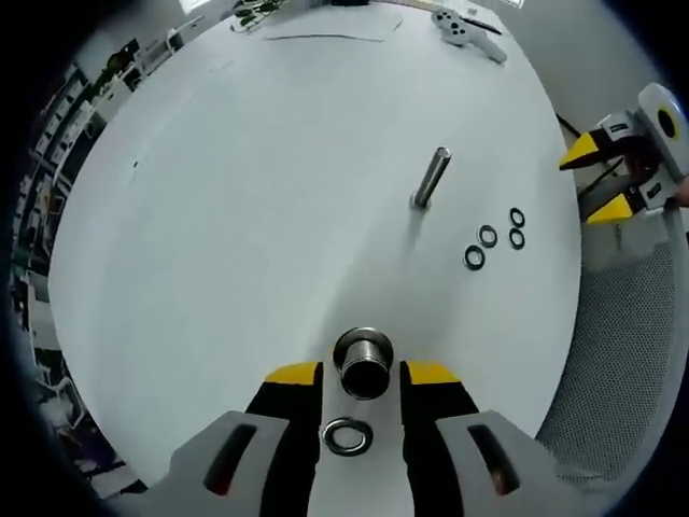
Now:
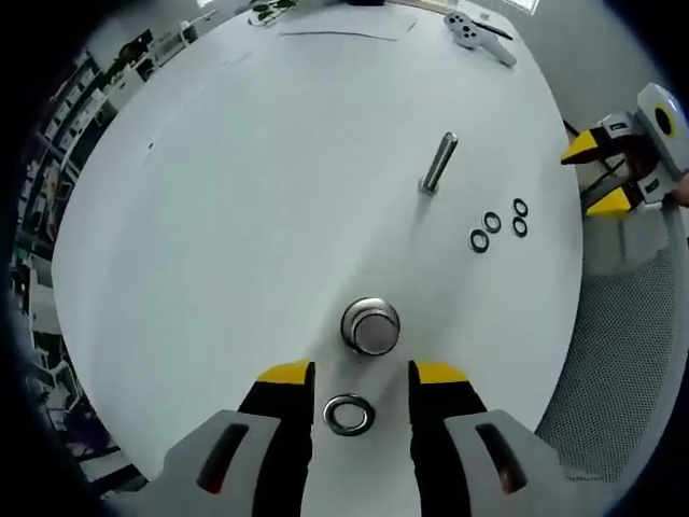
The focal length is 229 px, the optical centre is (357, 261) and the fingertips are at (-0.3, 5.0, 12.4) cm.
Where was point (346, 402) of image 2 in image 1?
[345, 426]
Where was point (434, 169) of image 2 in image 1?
[426, 185]
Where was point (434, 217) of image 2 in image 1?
[427, 235]
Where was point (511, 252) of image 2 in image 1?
[508, 266]
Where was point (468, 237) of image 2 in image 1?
[463, 254]
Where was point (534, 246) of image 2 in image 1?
[531, 257]
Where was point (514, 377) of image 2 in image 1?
[511, 385]
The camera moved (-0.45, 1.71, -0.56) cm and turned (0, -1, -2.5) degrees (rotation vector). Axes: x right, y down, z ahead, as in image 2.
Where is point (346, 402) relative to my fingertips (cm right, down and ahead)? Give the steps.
In image 1: (345, 426)
Lens distortion: too large to triangulate
Depth by eye ≈ 13.9 cm
Right of the camera ≈ -0.7 cm
Down from the camera ≈ 10.0 cm
From the fingertips = (right, down, depth) - fingertips = (-0.7, 10.0, 13.9) - (-0.3, 5.0, 12.4) = (-0.4, 5.0, 1.5) cm
Between the fingers? no
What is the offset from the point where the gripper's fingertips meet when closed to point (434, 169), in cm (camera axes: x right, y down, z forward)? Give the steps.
In image 1: (426, 185)
Lens distortion: too large to triangulate
Depth by eye ≈ 14.9 cm
Right of the camera ≈ 5.6 cm
Down from the camera ≈ -6.7 cm
From the fingertips = (right, down, depth) - fingertips = (5.6, -6.7, 14.9) - (-0.3, 5.0, 12.4) = (5.9, -11.7, 2.5) cm
Between the fingers? no
